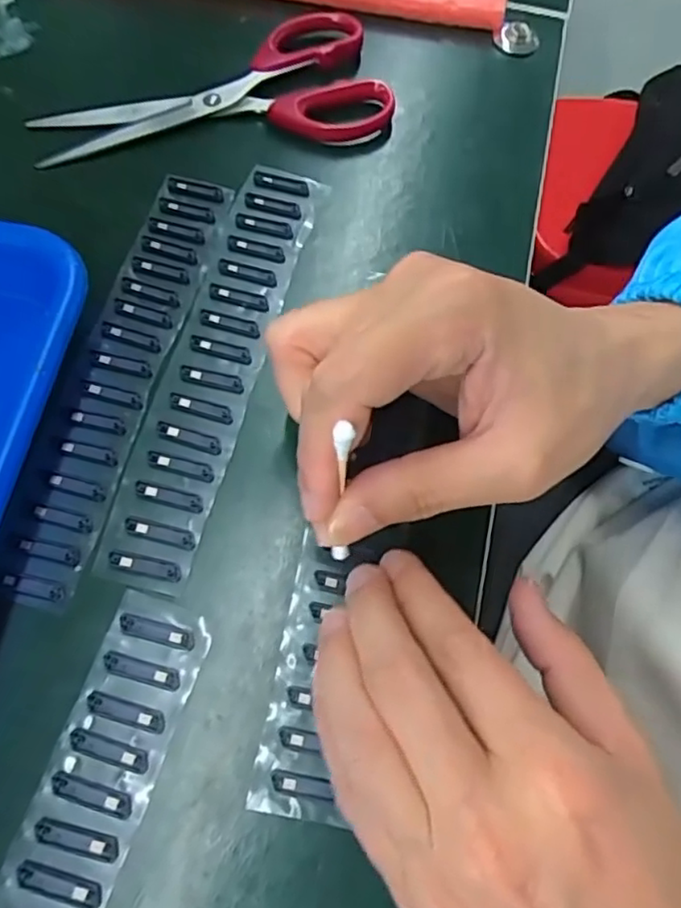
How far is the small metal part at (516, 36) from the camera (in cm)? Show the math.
Opposite edges: (492, 38), (538, 38)
Physical size ≈ 2.5 cm
Size in pixels = 538 - 492 = 46 px
Focal length ≈ 640 px
Depth = focal length · physical size / size in pixels = 640 · 2.5 / 46 = 34.8 cm
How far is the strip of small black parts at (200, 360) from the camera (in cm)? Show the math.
Opposite edges: (282, 174), (133, 588)
Physical size ≈ 18.5 cm
Size in pixels = √((282 - 133)² + (588 - 174)²) = 440 px
Depth = focal length · physical size / size in pixels = 640 · 18.5 / 440 = 26.9 cm
